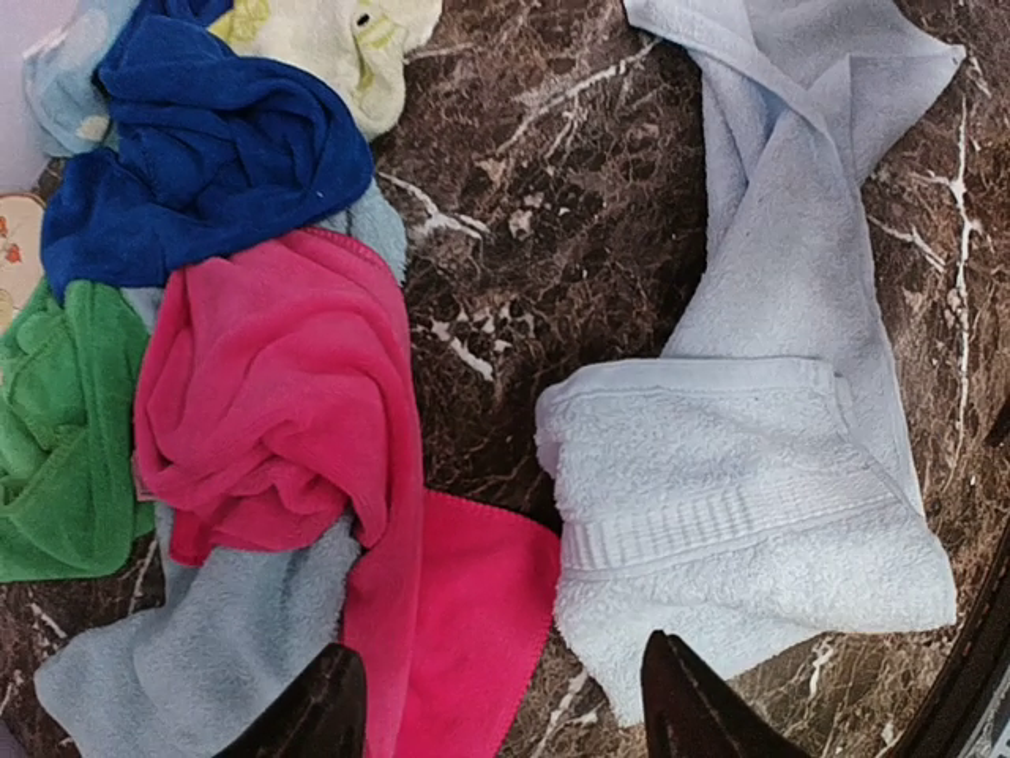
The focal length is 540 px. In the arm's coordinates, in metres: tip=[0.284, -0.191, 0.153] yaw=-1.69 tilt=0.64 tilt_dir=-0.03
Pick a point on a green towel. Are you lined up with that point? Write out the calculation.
Green towel: pixel (71, 517)
Where the gripper would land if it went straight down: (524, 573)
Error right in the image ≈ -0.220 m
Error up in the image ≈ 0.014 m
Image right, in the arm's axes = (cos(yaw), sin(yaw)) = (cos(-1.69), sin(-1.69)) = (-0.119, -0.993)
Image up, in the arm's axes = (-sin(yaw), cos(yaw)) = (0.993, -0.119)
Move = error right × image right + error up × image up = -0.220 × (-0.119, -0.993) + 0.014 × (0.993, -0.119) = (0.040, 0.217) m
Goal = tip + move = (0.284, -0.191) + (0.040, 0.217) = (0.324, 0.026) m
Distance to move = √(0.040² + 0.217²) = 0.221 m
Lined up (within 0.02 m)? 0.221 ≥ 0.02, so no
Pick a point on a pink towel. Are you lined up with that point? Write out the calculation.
Pink towel: pixel (275, 417)
Where the gripper would land if it went straight down: (524, 573)
Error right in the image ≈ -0.077 m
Error up in the image ≈ 0.058 m
Image right, in the arm's axes = (cos(yaw), sin(yaw)) = (cos(-1.69), sin(-1.69)) = (-0.119, -0.993)
Image up, in the arm's axes = (-sin(yaw), cos(yaw)) = (0.993, -0.119)
Move = error right × image right + error up × image up = -0.077 × (-0.119, -0.993) + 0.058 × (0.993, -0.119) = (0.067, 0.070) m
Goal = tip + move = (0.284, -0.191) + (0.067, 0.070) = (0.351, -0.121) m
Distance to move = √(0.067² + 0.070²) = 0.097 m
Lined up (within 0.02 m)? 0.097 ≥ 0.02, so no
